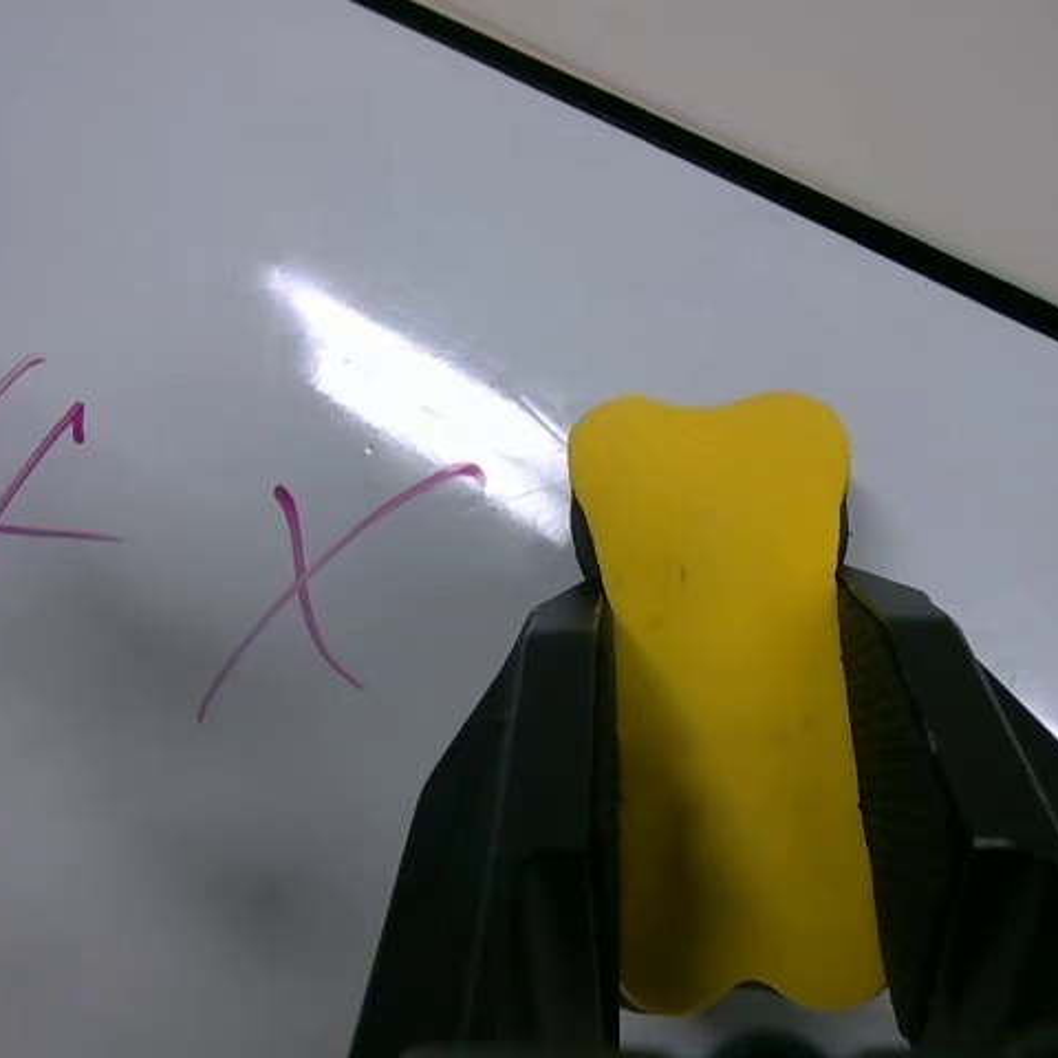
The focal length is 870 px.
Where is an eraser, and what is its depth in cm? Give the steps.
Location: (726, 708)
Edge pixels: (706, 408), (743, 982)
Apparent size = √((743 − 706)² + (982 − 408)²) = 575 px
Real size ≈ 6.3 cm
Distance = focal length × real size ÷ apparent size = 870 × 6.3 ÷ 575 = 9.5 cm
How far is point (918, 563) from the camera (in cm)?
12.7
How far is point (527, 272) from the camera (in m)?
0.14
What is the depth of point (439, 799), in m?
0.07
